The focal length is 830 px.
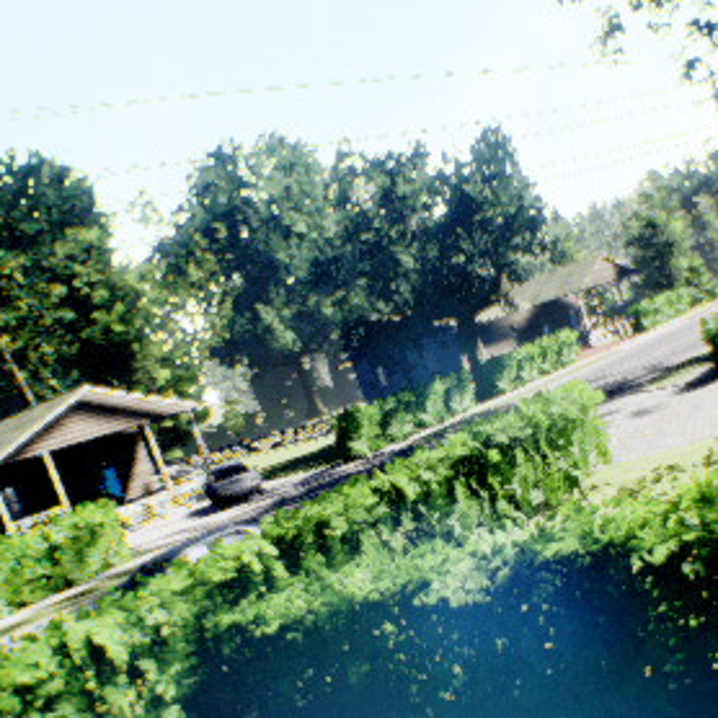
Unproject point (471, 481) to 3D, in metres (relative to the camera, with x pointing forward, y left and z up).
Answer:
(13.77, -1.94, -2.12)

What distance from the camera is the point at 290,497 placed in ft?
101

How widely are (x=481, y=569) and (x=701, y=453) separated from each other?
28.9ft

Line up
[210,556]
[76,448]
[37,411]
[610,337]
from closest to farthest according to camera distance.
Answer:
1. [210,556]
2. [37,411]
3. [76,448]
4. [610,337]

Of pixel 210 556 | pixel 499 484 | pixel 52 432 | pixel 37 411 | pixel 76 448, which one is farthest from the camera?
pixel 76 448

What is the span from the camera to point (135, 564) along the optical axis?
86.9ft

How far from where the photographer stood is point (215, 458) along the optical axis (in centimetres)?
6900

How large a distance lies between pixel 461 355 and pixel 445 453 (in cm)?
4640

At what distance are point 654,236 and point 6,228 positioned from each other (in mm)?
49003

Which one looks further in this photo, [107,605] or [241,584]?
[241,584]

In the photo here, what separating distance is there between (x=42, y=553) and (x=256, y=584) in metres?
18.0

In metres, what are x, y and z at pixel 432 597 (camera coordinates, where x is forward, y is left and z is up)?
(7.05, -0.66, -2.12)

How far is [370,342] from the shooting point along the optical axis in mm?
46002

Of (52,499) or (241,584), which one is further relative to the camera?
(52,499)

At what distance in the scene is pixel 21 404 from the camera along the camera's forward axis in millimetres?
83511

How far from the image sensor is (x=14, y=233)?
58979 mm

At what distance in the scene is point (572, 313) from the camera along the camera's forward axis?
236 ft

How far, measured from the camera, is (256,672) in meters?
9.85

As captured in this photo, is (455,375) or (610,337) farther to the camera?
(610,337)

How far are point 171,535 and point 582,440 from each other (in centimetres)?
1981

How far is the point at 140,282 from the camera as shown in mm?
67948

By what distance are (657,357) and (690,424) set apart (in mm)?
21173

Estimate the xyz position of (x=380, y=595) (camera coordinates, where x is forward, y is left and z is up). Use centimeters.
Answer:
(778, -22, -230)
